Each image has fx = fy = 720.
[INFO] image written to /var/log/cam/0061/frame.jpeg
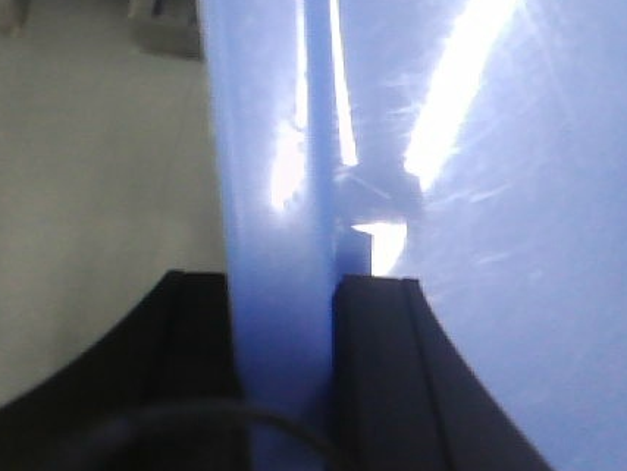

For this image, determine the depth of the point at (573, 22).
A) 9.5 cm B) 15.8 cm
B
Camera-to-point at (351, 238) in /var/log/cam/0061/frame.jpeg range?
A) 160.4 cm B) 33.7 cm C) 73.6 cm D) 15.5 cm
D
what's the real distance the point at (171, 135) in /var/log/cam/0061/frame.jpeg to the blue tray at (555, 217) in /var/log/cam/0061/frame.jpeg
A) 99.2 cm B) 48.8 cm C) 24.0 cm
A
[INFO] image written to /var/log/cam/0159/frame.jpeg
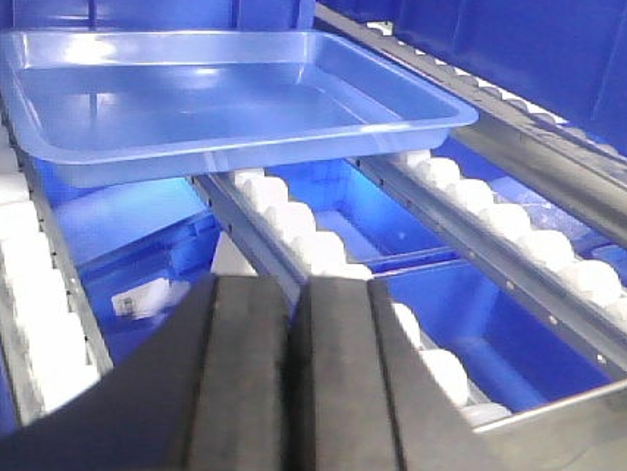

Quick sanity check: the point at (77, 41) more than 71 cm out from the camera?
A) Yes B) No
B
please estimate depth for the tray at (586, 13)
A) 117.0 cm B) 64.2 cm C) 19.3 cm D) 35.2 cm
B
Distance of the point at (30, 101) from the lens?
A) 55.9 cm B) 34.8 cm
A
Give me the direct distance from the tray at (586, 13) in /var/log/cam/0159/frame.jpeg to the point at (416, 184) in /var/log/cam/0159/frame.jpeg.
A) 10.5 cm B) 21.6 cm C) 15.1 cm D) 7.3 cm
B
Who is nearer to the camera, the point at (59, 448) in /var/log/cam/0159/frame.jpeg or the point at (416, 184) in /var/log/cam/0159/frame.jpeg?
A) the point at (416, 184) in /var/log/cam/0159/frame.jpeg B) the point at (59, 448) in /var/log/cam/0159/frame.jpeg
B
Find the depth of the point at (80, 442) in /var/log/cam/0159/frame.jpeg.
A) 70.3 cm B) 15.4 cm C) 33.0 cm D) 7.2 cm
D
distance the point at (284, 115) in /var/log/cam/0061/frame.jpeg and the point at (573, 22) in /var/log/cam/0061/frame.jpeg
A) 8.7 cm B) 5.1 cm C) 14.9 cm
A
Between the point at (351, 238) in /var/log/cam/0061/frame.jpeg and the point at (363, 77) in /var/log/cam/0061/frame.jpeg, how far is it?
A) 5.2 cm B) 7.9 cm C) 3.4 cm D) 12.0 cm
C
